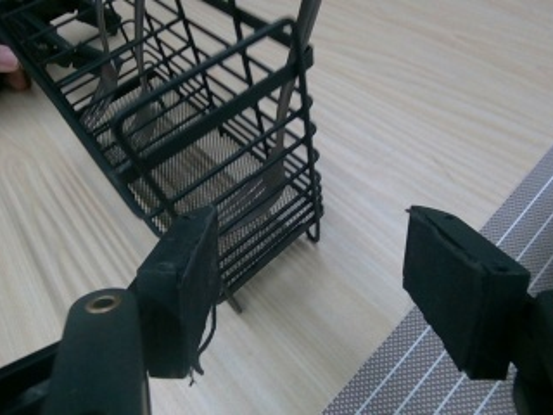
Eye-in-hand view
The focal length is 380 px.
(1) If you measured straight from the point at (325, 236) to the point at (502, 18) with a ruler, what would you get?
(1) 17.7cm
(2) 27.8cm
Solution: (2) 27.8cm
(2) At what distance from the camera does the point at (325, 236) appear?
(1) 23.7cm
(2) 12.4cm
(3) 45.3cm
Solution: (1) 23.7cm
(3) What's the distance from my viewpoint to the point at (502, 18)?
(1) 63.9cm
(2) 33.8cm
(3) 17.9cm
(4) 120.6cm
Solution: (2) 33.8cm
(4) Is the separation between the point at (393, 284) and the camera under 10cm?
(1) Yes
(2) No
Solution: (2) No
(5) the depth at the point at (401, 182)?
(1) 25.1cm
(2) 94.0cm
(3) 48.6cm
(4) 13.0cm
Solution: (1) 25.1cm
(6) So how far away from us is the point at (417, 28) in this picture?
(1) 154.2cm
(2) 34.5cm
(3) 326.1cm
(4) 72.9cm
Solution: (2) 34.5cm
